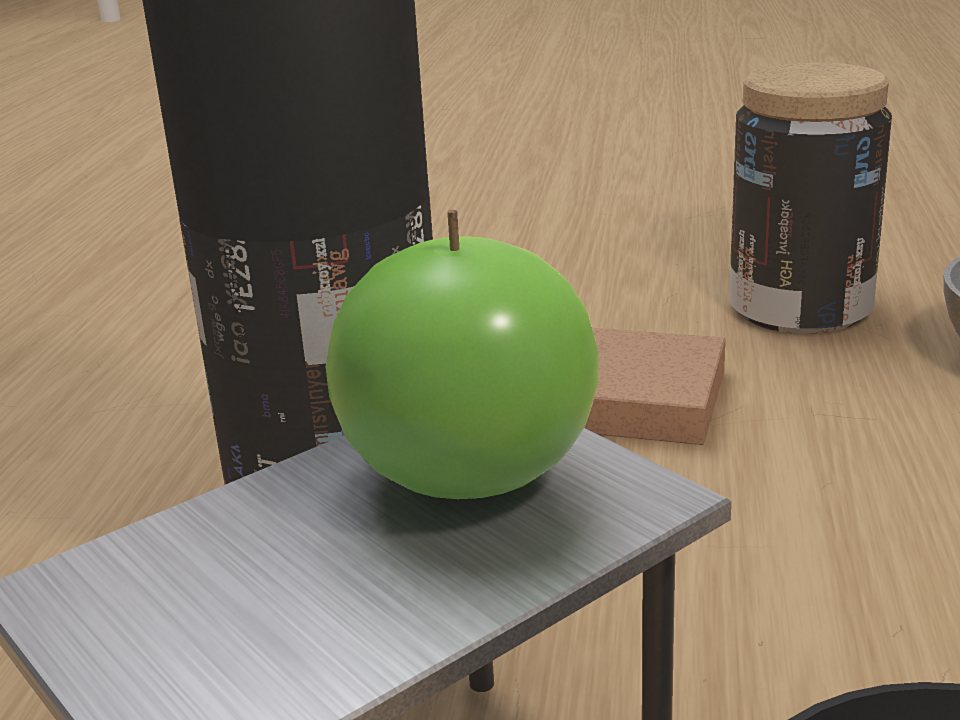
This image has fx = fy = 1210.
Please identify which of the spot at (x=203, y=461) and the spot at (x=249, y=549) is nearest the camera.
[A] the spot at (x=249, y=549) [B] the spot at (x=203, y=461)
A

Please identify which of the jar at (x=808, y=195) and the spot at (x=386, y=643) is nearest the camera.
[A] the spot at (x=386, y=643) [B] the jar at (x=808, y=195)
A

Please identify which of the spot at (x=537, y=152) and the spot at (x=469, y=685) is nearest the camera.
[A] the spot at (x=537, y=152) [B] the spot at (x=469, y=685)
B

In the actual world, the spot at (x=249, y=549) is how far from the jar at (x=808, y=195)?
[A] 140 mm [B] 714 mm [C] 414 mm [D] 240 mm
C

